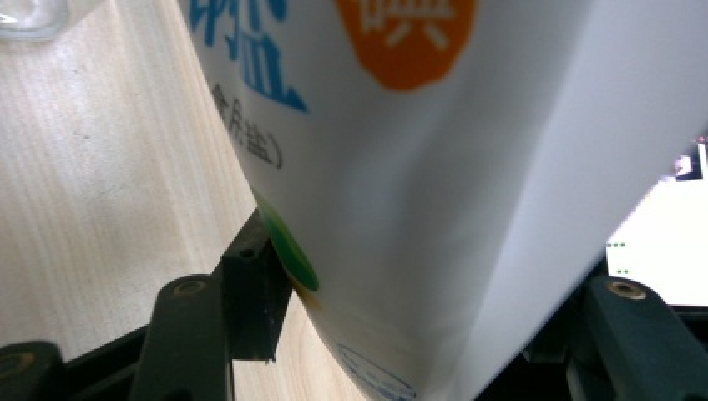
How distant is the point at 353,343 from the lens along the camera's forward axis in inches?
2.84

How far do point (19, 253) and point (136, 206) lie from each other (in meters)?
0.041

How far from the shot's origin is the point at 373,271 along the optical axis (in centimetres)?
5.7

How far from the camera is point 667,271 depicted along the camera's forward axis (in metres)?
1.037

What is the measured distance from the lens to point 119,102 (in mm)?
152

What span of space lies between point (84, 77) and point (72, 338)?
0.098m

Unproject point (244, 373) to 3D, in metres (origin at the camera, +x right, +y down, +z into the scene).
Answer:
(-0.056, 0.090, 0.187)

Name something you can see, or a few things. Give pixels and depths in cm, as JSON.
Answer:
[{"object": "white bag", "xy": [434, 192], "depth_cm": 4.7}, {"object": "pale wooden table", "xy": [101, 167], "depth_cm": 14.2}]

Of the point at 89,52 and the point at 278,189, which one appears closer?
the point at 278,189

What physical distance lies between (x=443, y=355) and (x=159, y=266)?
0.448ft

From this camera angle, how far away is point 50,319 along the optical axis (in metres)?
0.123

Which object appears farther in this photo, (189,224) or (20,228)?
(189,224)

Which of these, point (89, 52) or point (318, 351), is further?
point (318, 351)

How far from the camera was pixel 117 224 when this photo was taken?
0.145m

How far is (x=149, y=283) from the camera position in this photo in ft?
0.501

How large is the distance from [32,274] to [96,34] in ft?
0.316

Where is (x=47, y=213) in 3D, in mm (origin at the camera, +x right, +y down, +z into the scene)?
(-107, 5, 126)

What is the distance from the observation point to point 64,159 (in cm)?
13.2
